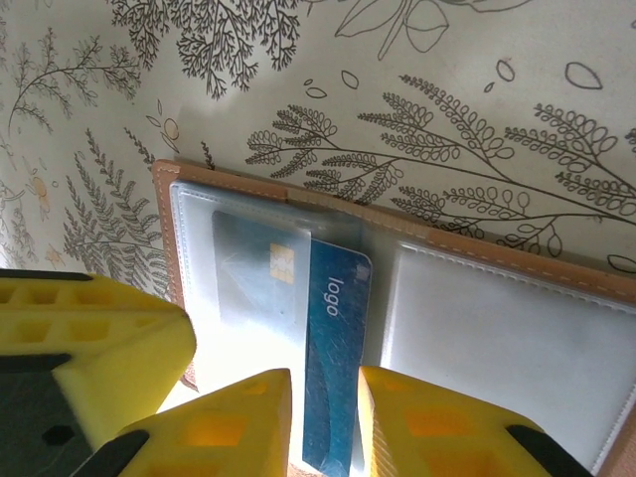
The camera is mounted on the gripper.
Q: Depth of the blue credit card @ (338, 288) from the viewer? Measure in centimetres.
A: about 10.3cm
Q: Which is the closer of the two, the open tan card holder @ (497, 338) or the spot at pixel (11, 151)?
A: the open tan card holder @ (497, 338)
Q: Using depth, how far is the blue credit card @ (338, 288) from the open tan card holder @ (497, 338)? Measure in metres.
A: about 0.040m
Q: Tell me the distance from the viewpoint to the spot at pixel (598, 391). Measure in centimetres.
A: about 7.8cm
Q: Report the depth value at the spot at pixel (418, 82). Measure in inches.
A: about 3.4in
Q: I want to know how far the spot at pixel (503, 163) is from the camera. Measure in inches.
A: about 3.2in
